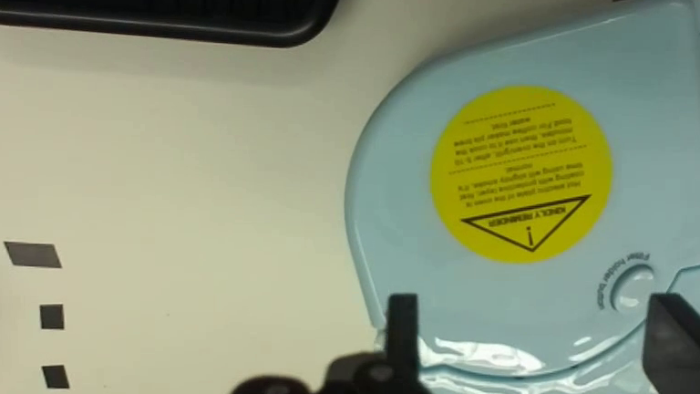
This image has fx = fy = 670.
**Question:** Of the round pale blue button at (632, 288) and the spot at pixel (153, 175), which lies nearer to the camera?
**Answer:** The round pale blue button at (632, 288)

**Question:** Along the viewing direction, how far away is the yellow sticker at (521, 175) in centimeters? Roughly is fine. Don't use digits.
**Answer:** Twenty-four centimetres

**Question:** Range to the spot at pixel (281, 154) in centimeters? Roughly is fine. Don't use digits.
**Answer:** Forty-seven centimetres

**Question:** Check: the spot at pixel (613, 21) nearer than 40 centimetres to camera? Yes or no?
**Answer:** Yes

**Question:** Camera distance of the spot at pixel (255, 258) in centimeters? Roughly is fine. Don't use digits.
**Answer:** Forty-eight centimetres

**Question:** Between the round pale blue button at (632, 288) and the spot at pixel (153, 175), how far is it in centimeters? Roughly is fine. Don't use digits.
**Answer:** Thirty-four centimetres

